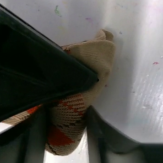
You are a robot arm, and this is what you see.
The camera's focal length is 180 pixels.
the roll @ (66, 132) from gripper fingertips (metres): 0.02
